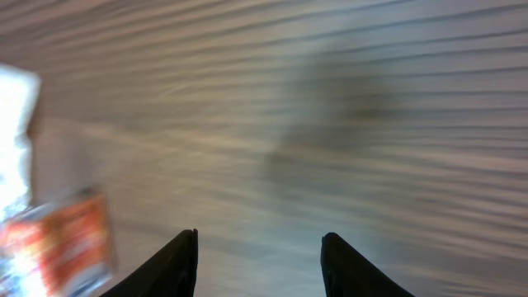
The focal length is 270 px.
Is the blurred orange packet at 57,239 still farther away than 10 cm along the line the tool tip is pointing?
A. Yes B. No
B
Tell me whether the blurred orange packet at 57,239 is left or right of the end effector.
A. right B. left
B
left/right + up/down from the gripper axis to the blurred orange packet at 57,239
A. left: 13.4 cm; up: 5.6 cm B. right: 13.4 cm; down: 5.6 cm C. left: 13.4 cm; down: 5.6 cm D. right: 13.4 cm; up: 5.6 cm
C
